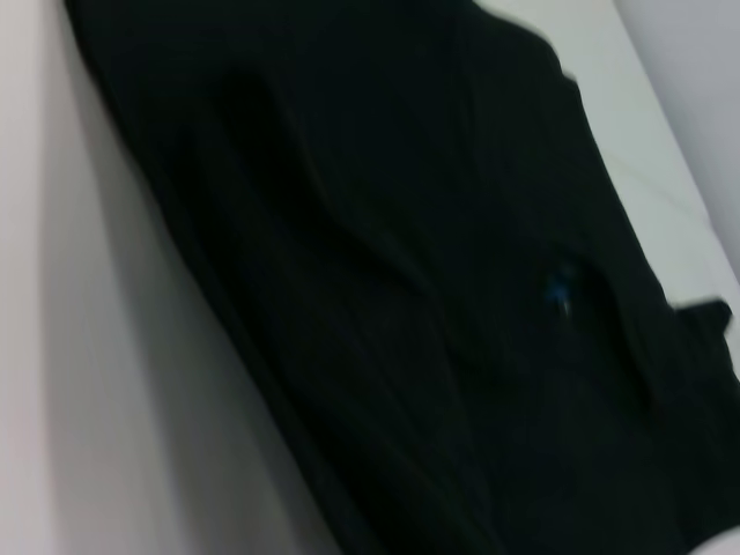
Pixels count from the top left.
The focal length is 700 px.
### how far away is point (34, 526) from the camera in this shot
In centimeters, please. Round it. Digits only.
16

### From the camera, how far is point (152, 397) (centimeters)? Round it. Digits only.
19

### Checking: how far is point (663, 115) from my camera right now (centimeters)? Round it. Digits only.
95

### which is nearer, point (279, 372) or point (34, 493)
point (34, 493)

